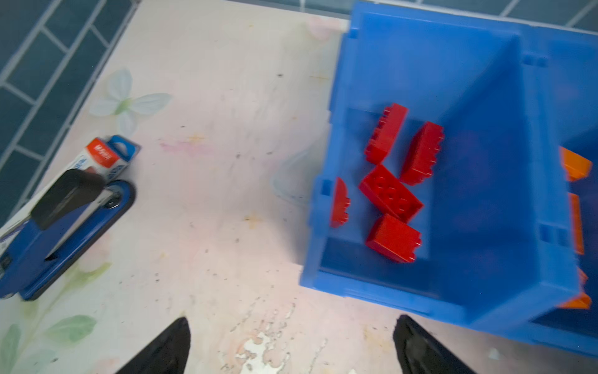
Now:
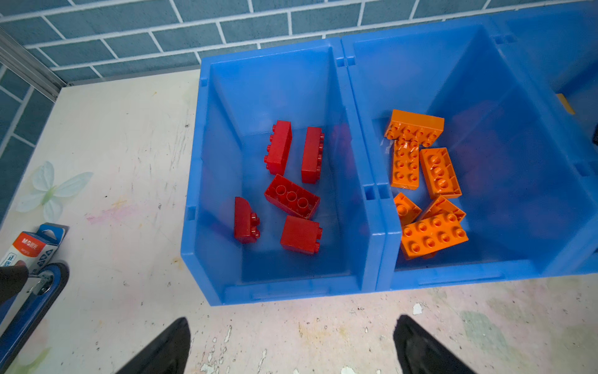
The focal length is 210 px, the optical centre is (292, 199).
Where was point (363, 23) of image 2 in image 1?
[509, 15]
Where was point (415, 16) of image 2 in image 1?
[576, 25]
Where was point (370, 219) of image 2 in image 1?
[542, 264]
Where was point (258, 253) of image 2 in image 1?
[336, 240]
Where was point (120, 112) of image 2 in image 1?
[208, 38]
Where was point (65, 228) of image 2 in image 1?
[138, 147]
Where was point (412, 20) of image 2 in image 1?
[573, 29]
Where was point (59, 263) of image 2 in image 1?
[128, 182]
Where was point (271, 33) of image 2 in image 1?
out of view
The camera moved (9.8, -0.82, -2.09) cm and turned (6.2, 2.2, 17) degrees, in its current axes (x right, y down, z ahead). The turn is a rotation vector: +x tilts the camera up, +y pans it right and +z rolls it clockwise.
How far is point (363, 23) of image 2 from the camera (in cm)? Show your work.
Match in image 1: (509, 15)
Lens distortion: small, but non-square pixels can throw off triangulation
Depth ≈ 37.7 cm
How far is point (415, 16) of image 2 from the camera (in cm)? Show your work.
Match in image 1: (576, 25)
Lens distortion: small, but non-square pixels can throw off triangulation
Depth ≈ 37.3 cm
